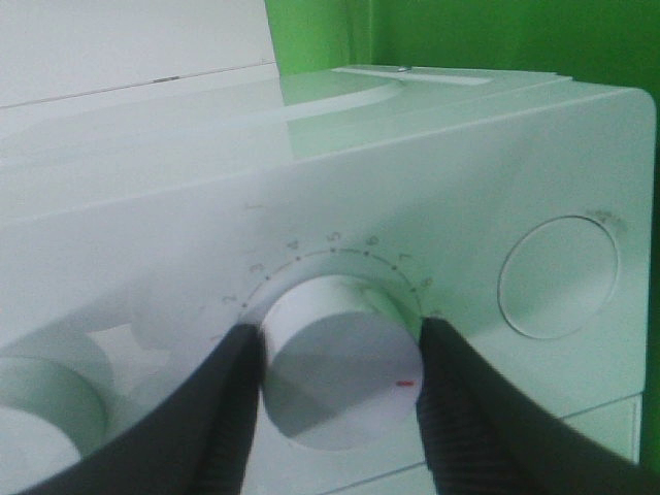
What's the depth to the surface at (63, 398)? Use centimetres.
10.7 centimetres.
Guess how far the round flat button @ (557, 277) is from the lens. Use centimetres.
13.1 centimetres from the camera.
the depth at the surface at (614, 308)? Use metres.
Looks like 0.138 metres.
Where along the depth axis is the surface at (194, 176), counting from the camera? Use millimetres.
Depth: 108 millimetres.
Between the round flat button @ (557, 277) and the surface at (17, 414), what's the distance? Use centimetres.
Approximately 12.4 centimetres.
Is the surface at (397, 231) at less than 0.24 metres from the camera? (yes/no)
Yes.
